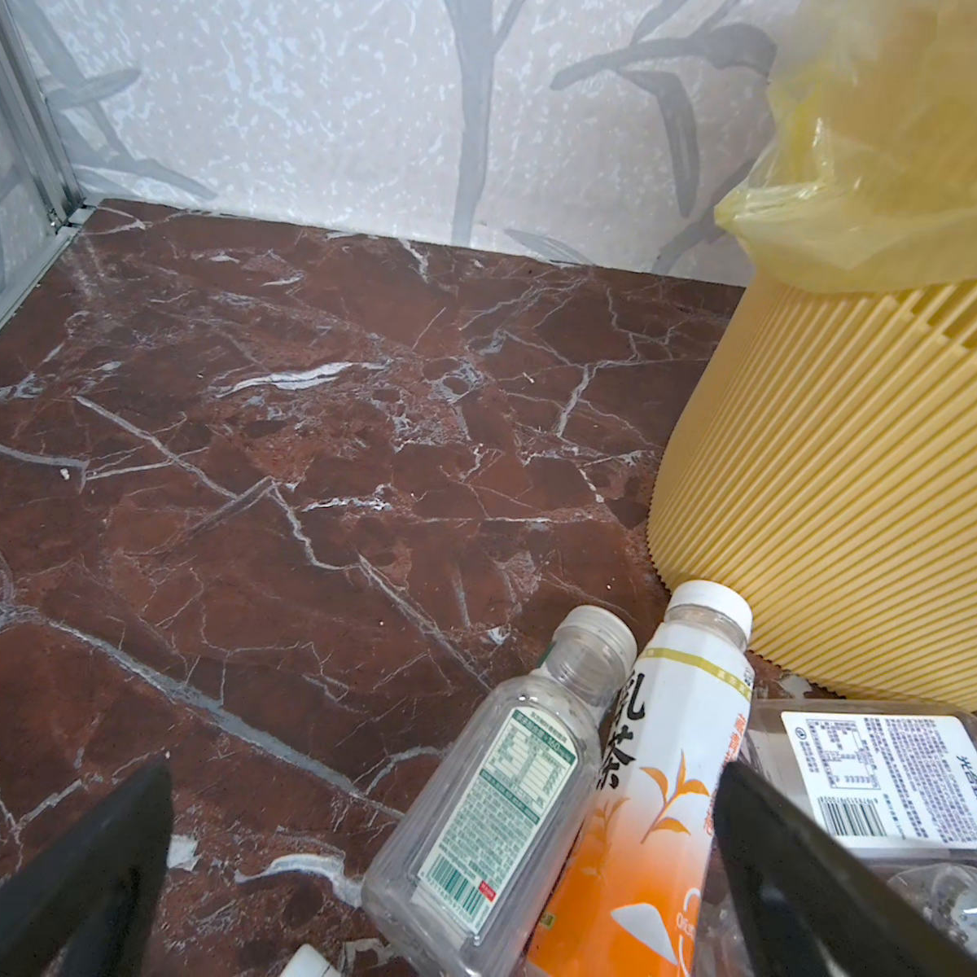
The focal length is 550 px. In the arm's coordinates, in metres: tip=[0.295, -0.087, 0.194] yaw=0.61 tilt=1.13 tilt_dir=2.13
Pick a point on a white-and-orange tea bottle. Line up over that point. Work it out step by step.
White-and-orange tea bottle: at (619, 917)
Spot straight below the gripper: (394, 874)
Offset right in the image ≈ 0.082 m
Offset up in the image ≈ -0.011 m
Image right, in the arm's axes = (cos(yaw), sin(yaw)) = (cos(0.61), sin(0.61)) = (0.820, 0.573)
Image up, in the arm's axes = (-sin(yaw), cos(yaw)) = (-0.573, 0.820)
Move = offset right × image right + offset up × image up = 0.082 × (0.820, 0.573) + (-0.011) × (-0.573, 0.820) = (0.074, 0.038) m
Goal = tip + move = (0.295, -0.087) + (0.074, 0.038) = (0.369, -0.049) m
Distance to move = √(0.074² + 0.038²) = 0.083 m
Lined up to begin with (within 0.02 m)? 0.083 ≥ 0.02, so no
